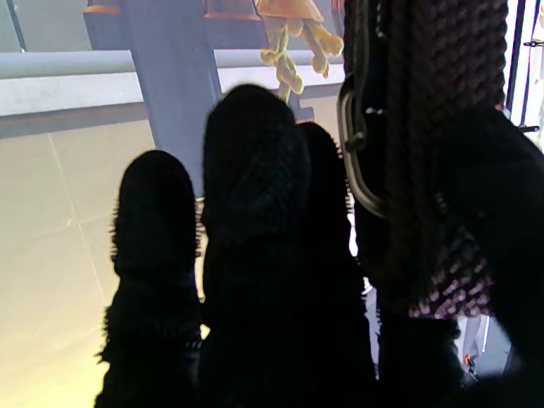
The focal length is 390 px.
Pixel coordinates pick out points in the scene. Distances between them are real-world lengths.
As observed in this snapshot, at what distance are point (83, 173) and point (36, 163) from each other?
3.5 centimetres

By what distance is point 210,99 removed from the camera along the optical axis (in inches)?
16.91

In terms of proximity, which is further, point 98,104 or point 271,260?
point 98,104

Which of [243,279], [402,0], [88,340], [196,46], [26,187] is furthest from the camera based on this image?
[196,46]

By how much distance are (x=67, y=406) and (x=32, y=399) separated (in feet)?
0.102

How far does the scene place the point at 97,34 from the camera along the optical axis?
353 mm

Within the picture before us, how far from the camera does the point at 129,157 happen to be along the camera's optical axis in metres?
0.377

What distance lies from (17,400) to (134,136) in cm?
24.4

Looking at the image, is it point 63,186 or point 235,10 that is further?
point 235,10

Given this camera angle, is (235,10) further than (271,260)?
Yes

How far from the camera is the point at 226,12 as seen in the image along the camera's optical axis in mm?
433

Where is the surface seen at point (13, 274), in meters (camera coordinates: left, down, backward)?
(0.203, 0.056, -0.325)

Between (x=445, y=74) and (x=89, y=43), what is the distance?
337mm

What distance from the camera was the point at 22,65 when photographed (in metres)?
0.321

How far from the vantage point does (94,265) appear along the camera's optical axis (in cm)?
36.5

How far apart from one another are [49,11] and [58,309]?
0.244 m

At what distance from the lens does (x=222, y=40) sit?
433 mm

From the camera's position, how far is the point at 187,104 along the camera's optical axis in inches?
16.23

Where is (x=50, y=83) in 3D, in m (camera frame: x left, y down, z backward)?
(0.176, -0.097, -0.333)

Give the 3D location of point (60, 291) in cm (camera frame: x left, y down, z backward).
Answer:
(17.9, 7.6, -34.8)

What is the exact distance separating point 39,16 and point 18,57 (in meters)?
0.037

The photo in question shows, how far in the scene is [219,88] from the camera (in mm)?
435

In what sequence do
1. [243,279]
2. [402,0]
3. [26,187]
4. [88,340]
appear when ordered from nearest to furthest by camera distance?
[243,279] < [402,0] < [26,187] < [88,340]
